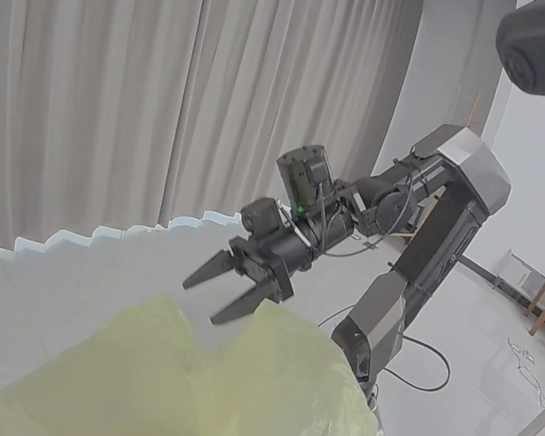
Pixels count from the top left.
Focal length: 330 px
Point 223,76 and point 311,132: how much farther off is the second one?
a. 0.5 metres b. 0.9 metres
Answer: b.
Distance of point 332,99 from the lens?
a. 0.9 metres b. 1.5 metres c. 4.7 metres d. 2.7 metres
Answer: d.
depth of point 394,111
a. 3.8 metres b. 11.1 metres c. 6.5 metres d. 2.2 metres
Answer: a.
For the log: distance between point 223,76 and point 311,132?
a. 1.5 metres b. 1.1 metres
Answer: b.
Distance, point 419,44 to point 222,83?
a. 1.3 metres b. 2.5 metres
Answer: b.
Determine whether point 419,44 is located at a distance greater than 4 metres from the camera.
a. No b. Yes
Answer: a.
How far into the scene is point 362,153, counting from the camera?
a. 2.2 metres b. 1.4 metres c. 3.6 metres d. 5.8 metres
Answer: c.
